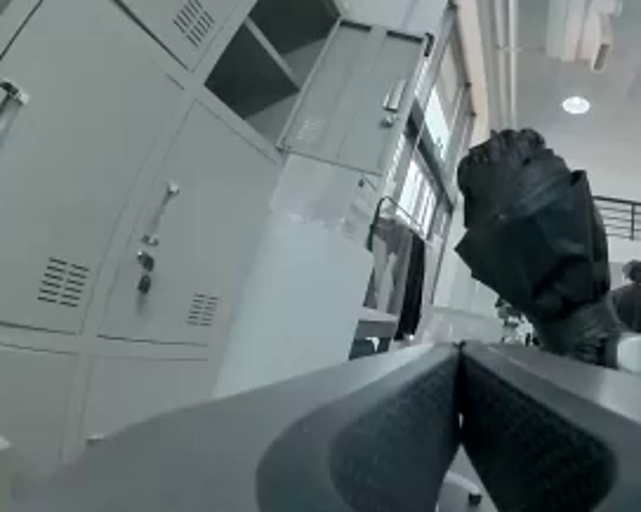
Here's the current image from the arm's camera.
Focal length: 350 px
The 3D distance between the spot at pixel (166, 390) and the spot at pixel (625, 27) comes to 553.0 centimeters.
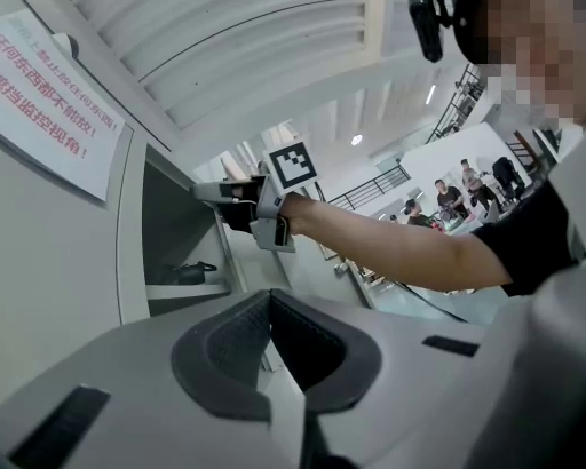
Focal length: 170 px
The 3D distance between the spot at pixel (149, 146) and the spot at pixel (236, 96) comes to 120.6 centimeters.
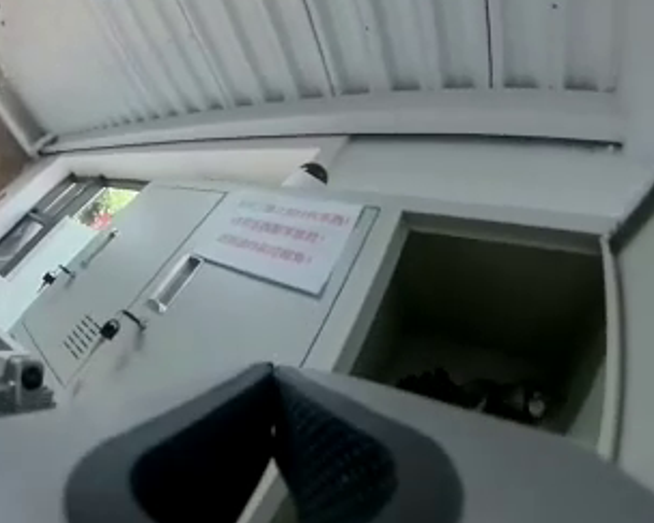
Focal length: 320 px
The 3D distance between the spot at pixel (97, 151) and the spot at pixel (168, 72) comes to 132.9 centimeters.
